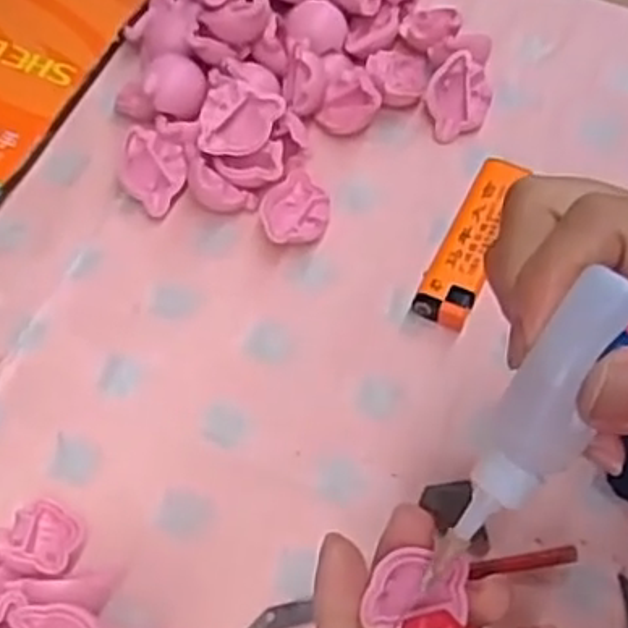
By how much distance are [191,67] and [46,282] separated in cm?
11.2

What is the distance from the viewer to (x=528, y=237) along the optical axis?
0.246m

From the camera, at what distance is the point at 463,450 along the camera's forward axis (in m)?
0.359

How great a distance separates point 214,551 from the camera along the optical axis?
344mm

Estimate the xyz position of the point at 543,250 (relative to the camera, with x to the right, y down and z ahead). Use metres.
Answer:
(0.056, -0.015, 0.234)

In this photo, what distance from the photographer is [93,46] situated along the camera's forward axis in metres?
0.452

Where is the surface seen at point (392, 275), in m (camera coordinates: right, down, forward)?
(0.033, -0.016, 0.402)

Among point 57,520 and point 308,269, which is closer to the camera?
point 57,520

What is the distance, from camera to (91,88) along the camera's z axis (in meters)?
0.443

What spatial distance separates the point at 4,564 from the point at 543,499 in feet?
0.625

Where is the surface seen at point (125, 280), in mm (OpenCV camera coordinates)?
(-78, -13, 405)

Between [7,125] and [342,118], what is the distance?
0.476ft

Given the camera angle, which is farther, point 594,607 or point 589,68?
point 589,68

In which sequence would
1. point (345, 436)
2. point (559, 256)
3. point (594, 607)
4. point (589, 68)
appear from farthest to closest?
point (589, 68), point (345, 436), point (594, 607), point (559, 256)

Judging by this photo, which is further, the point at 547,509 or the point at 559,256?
the point at 547,509

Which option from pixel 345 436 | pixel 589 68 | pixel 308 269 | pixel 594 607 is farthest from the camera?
pixel 589 68

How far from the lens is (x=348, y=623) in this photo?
250 millimetres

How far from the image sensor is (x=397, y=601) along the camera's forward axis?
0.841 ft

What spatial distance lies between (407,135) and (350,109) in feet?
0.092

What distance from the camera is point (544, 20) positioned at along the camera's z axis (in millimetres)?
469

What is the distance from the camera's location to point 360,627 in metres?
0.250

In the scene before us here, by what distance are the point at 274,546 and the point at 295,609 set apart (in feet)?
0.084

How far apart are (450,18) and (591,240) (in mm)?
244
